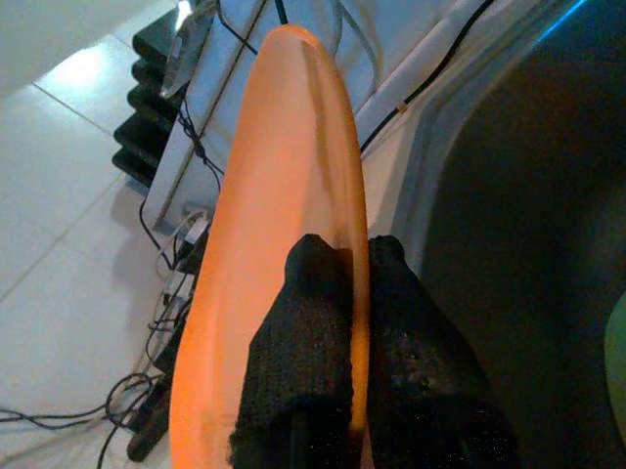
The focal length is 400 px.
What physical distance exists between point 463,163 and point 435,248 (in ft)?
0.28

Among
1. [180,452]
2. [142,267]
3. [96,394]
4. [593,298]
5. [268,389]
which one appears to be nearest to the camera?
[268,389]

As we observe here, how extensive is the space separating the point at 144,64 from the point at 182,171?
0.18 metres

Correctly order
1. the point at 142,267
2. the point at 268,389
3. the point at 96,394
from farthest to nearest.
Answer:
the point at 142,267 > the point at 96,394 > the point at 268,389

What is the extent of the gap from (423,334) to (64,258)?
869 millimetres

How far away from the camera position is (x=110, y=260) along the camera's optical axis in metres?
0.81

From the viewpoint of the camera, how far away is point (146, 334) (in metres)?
0.79

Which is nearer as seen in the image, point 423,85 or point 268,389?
point 268,389

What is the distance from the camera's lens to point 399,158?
0.38m

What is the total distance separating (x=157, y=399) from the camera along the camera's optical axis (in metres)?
0.60

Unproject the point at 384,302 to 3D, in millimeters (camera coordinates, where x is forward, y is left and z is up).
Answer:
(70, -13, -13)

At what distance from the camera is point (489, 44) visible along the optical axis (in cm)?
36.1

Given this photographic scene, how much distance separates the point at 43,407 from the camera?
646mm

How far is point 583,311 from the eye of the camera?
11.50 inches

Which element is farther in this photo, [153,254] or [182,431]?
[153,254]

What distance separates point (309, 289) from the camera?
7.1cm

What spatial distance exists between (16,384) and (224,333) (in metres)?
0.63

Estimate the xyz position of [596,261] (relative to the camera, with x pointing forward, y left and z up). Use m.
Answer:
(0.316, -0.231, -0.026)

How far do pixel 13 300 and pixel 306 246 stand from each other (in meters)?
0.82

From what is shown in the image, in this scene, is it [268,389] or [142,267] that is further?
[142,267]

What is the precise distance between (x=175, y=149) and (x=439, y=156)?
464mm

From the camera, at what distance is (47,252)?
0.76 metres

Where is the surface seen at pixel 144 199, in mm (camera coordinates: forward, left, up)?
(883, 378, 66)
